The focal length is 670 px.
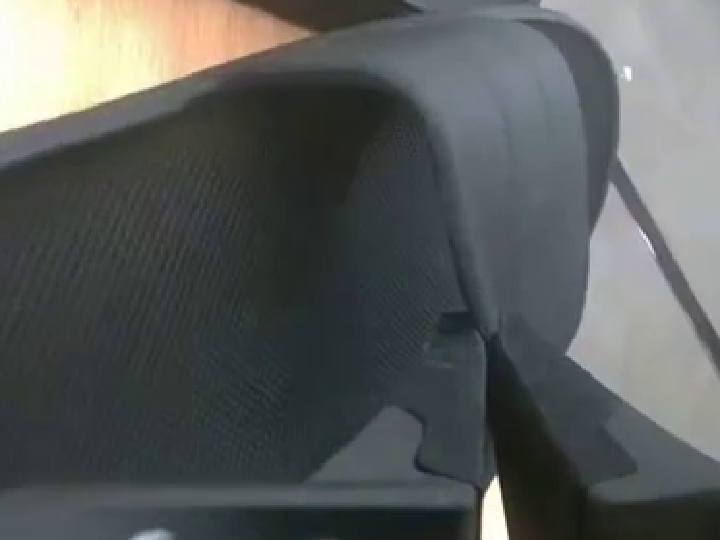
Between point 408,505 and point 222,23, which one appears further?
point 222,23

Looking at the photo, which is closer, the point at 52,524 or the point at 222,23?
the point at 52,524

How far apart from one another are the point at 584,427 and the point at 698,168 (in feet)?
7.401

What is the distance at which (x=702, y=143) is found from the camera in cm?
207.7

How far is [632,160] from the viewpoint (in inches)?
73.97

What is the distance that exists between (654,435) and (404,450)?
2.6 centimetres

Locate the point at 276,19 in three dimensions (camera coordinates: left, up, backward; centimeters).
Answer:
(2.3, 7.0, -18.9)

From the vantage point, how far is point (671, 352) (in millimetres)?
1827

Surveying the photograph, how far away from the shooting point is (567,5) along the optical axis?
6.089 feet

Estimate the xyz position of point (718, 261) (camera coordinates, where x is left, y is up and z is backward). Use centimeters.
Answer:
(-112.1, 2.5, -201.2)

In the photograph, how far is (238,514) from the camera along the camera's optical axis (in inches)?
1.44

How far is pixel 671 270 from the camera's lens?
188.1 centimetres

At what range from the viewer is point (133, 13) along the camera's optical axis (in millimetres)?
168

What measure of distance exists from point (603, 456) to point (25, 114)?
0.463 feet

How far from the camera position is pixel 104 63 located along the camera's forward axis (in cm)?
16.3

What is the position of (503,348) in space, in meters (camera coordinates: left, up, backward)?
(-0.020, -0.011, -0.092)

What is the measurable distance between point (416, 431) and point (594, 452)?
0.058ft

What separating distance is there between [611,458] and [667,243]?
6.662 ft

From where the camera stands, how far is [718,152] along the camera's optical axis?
2116mm
